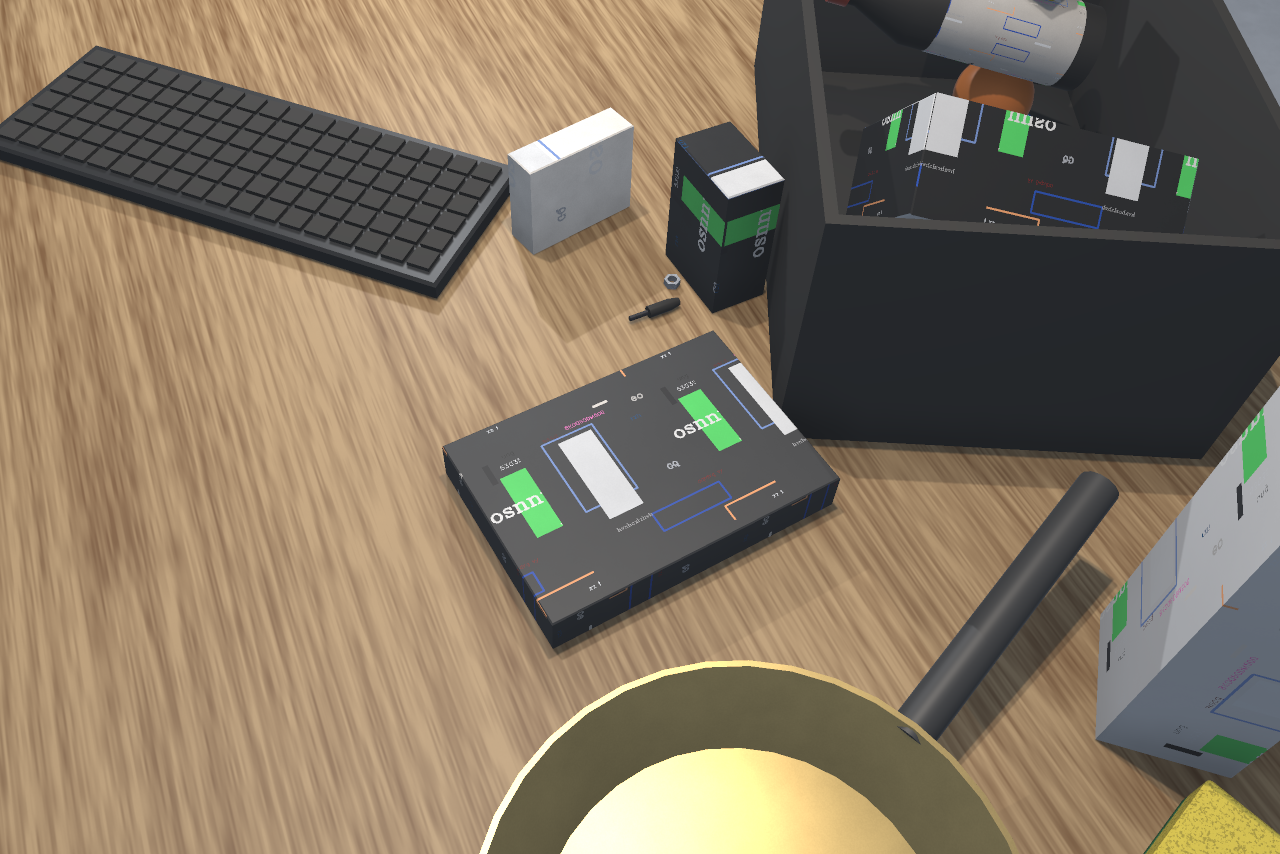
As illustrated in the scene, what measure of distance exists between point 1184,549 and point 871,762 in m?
0.17

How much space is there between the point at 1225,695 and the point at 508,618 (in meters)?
0.34

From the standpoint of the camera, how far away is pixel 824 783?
0.54 metres

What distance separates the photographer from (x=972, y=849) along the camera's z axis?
494mm

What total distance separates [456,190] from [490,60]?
0.581 ft

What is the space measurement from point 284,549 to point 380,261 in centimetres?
21.3

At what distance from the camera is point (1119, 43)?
0.80 m

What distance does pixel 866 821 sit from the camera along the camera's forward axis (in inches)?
20.66

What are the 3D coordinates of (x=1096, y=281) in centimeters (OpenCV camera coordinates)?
(23.0, -7.3, 55.9)

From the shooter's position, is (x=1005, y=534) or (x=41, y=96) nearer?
(x=1005, y=534)

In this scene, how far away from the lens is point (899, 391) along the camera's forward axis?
0.63 metres

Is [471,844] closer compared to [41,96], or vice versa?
[471,844]

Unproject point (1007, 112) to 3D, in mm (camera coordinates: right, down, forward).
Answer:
(195, -167, 589)

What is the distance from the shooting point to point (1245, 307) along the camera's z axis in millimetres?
571

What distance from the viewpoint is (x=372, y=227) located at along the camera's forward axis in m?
0.74

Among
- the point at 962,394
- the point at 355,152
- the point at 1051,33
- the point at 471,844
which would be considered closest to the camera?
the point at 471,844

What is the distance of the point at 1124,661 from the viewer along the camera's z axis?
54.6 centimetres
